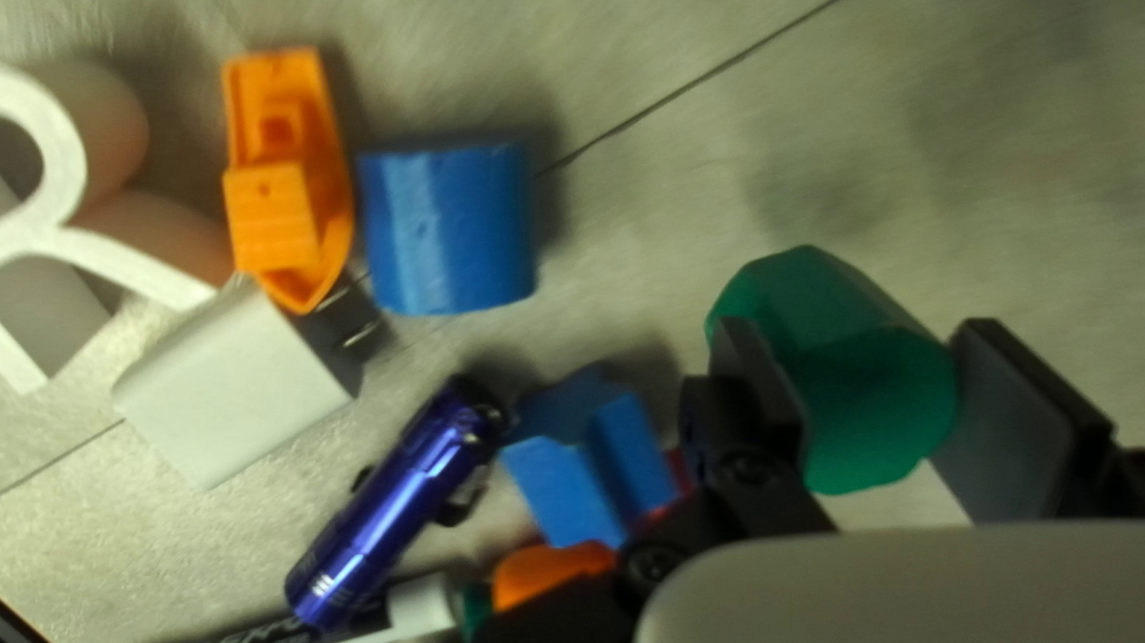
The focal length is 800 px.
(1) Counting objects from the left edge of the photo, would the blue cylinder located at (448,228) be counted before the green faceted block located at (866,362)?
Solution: yes
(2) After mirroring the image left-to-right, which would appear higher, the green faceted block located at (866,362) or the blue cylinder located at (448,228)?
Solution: the blue cylinder
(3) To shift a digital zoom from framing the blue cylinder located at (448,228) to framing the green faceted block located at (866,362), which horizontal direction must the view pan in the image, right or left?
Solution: right
